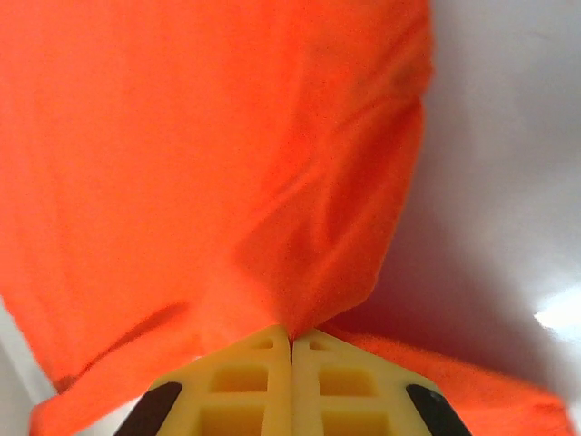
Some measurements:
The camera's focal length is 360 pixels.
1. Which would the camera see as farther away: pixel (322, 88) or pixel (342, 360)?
pixel (322, 88)
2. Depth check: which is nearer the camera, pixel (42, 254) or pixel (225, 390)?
pixel (225, 390)
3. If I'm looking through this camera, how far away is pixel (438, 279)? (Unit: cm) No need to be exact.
14
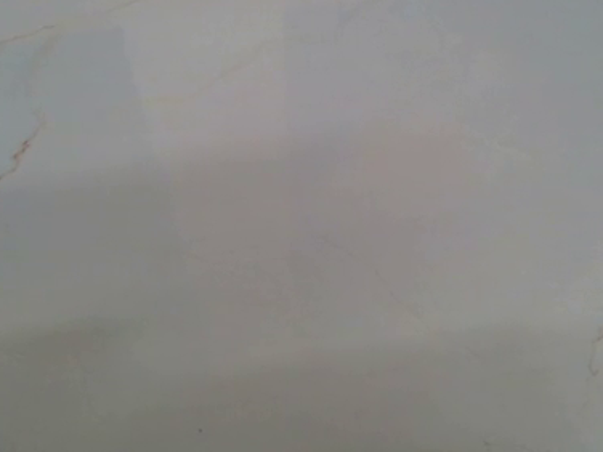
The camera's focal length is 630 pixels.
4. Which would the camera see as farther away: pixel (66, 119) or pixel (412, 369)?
pixel (66, 119)
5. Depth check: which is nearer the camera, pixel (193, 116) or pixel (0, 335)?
pixel (0, 335)
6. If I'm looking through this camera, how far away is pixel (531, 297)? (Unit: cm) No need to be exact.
18
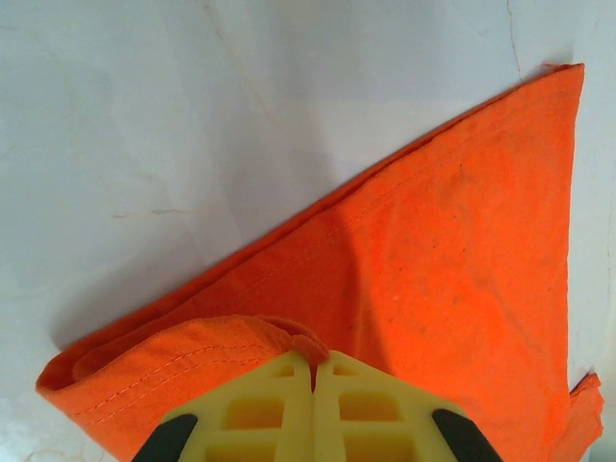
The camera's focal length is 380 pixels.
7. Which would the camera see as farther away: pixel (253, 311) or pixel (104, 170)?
pixel (253, 311)
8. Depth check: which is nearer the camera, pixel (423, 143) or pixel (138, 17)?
pixel (138, 17)
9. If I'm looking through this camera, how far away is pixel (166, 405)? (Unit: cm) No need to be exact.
15
